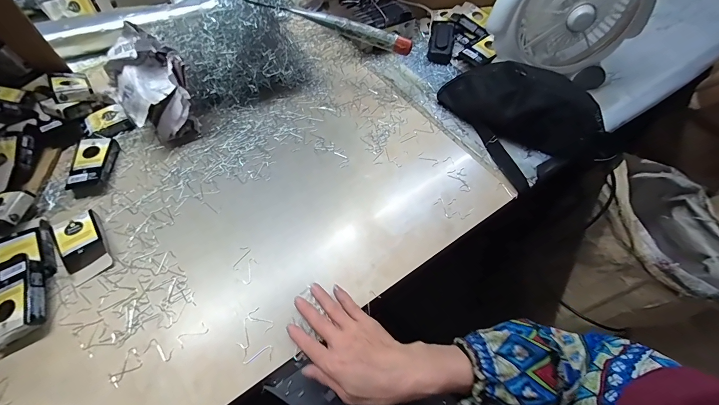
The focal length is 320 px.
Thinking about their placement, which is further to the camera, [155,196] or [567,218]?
[567,218]

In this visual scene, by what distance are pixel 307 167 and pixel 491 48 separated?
43.7 cm

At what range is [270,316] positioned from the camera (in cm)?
40.1

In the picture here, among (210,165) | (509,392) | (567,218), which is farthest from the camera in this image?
(567,218)

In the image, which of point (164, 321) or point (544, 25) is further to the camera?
point (544, 25)

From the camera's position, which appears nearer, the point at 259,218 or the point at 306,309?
the point at 306,309

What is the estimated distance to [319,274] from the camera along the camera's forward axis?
43.3 cm

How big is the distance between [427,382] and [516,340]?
0.105 meters

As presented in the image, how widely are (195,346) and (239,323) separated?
0.183 feet

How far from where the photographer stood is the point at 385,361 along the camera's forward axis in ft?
1.078

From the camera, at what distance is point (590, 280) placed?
0.668 m

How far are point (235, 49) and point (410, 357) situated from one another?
546mm

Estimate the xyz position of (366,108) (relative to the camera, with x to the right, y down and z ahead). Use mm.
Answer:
(13, -177, 600)

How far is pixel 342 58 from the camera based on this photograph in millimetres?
684

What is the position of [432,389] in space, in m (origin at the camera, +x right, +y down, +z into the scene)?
(0.072, 0.185, 0.314)

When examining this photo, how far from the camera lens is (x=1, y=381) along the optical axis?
37.5cm

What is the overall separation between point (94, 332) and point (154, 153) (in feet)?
0.966

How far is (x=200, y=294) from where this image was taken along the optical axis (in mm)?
419

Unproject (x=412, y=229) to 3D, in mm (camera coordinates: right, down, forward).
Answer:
(79, 40, 466)

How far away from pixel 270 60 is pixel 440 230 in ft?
1.368

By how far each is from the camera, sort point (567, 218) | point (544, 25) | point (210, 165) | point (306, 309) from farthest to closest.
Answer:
point (567, 218), point (544, 25), point (210, 165), point (306, 309)

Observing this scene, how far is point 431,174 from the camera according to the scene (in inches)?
20.28

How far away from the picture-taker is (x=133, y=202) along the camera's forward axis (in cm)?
49.5
